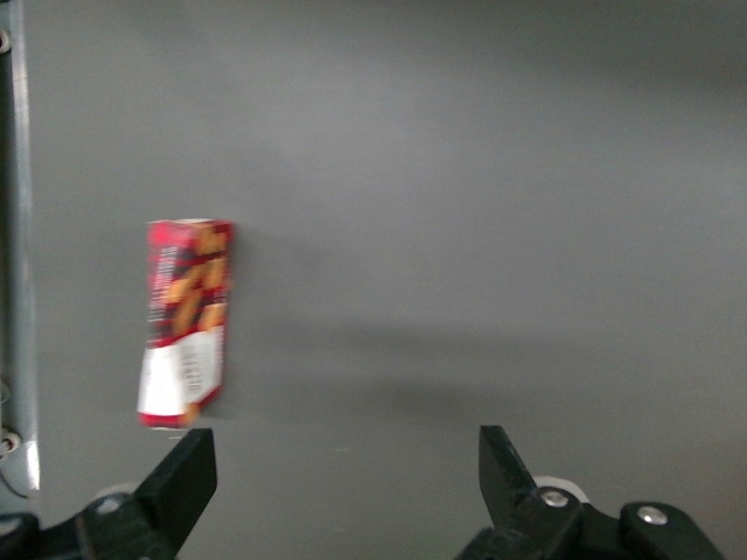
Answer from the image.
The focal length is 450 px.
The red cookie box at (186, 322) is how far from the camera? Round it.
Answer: Approx. 46 cm.
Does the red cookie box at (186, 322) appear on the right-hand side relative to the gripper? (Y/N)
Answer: N.
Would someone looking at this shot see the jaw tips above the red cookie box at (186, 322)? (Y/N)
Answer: N.
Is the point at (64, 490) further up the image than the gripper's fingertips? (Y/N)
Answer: N.
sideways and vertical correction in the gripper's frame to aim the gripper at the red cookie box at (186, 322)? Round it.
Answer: 18 cm to the left, 3 cm down.
